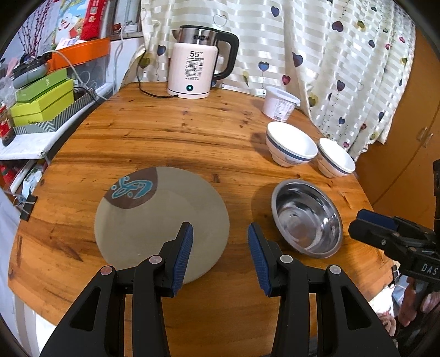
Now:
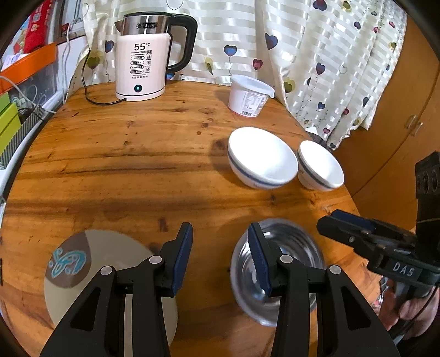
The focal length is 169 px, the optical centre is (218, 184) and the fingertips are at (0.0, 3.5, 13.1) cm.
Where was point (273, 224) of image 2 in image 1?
[300, 183]
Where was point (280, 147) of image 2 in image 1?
[305, 138]
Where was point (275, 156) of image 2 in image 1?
[300, 144]
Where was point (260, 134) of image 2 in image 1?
[290, 127]
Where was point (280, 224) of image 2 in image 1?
[305, 185]
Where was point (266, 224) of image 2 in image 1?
[295, 182]
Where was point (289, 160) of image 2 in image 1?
[312, 147]
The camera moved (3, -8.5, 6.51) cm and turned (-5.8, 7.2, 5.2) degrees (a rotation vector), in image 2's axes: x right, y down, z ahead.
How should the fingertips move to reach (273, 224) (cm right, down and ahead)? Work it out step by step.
In image 1: (300, 183)
Lens distortion: small
Without the rotation = (300, 183) rotated by (5.8, -7.2, -5.2) degrees = (275, 160)
Disparity in y = 160 − 224 = -64 px
Pixels from centre = 160 − 184 = -24 px
Depth = (focal length × move down − pixels from centre × move ahead) ÷ disparity = (169 × (-8.5) − (-24) × 6.51) ÷ (-64) = (-1436.5 − (-156.24)) ÷ (-64) = -1280.26 ÷ (-64) = 20.0 cm
Right of the camera ≈ 6.8 cm
Down from the camera ≈ 5.1 cm
Offset = (right, down, depth) − fingertips = (6.8, 5.1, 20.0) − (0.0, 3.5, 13.1) = (6.8, 1.6, 6.9) cm
Between the fingers? no
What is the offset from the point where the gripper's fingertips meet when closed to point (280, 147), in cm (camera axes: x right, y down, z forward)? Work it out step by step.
In image 1: (305, 138)
Lens distortion: too large to triangulate
Depth by eye ≈ 26.6 cm
Right of the camera ≈ 10.4 cm
Down from the camera ≈ -6.1 cm
Offset = (right, down, depth) − fingertips = (10.4, -6.1, 26.6) − (0.0, 3.5, 13.1) = (10.4, -9.6, 13.5) cm
Between the fingers? no
